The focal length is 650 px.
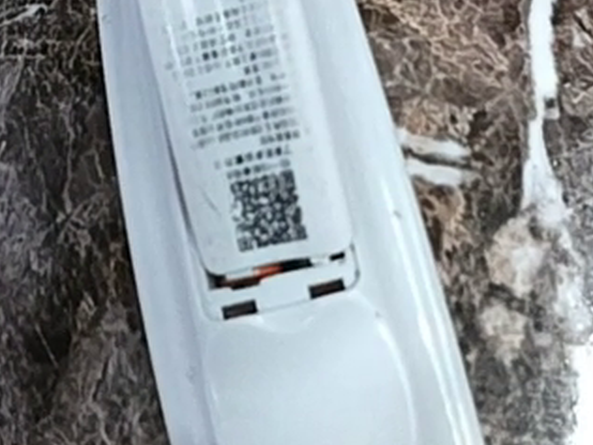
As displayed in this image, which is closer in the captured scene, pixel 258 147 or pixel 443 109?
pixel 258 147

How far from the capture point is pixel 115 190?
125mm

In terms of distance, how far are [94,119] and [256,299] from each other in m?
0.060

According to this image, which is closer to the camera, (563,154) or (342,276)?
(342,276)

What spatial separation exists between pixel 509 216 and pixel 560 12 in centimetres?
4.7

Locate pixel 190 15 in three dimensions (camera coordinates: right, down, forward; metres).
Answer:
(-0.015, -0.029, 0.087)

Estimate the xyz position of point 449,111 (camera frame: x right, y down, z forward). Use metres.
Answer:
(0.030, -0.021, 0.122)

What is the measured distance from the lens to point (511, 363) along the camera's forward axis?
10.9 cm

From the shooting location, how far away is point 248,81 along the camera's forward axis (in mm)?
89

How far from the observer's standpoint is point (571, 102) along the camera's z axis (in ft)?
0.391

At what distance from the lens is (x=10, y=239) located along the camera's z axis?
126mm

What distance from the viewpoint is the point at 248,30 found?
87 mm

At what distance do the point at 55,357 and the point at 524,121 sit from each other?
0.103 meters

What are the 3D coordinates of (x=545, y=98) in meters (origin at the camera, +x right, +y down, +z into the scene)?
(0.049, -0.024, 0.120)

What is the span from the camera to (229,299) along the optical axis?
96 mm

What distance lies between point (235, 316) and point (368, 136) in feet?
0.118

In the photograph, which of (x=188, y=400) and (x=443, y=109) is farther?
(x=443, y=109)

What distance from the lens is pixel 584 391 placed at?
0.106m

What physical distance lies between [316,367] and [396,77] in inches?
2.41

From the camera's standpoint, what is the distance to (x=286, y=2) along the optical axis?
0.086m

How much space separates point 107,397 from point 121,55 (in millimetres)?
63
